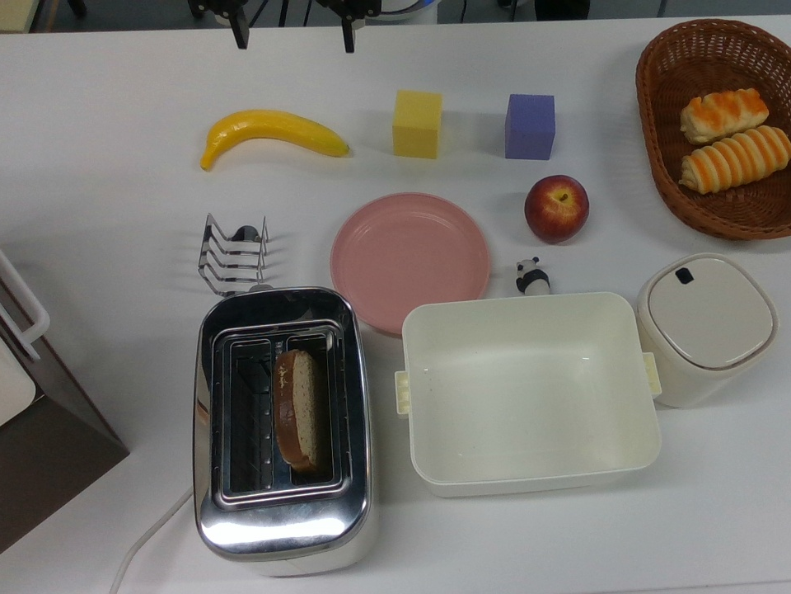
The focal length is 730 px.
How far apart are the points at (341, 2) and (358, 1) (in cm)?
1.6
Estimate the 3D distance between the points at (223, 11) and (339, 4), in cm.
9.6
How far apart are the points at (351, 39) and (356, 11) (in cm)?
3.2
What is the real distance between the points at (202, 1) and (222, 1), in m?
0.015
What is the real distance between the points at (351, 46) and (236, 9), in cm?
9.8
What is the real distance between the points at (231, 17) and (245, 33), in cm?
3.0
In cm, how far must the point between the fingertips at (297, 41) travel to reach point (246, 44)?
4.3
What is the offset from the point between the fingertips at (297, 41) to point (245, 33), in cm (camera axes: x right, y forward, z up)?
-4.2, -0.8, 0.4
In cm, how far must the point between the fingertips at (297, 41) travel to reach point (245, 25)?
4.5
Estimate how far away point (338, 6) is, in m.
0.588
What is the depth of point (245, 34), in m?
0.630
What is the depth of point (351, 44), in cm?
63.3
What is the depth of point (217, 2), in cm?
59.3
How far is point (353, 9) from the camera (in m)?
0.595
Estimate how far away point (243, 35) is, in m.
0.626
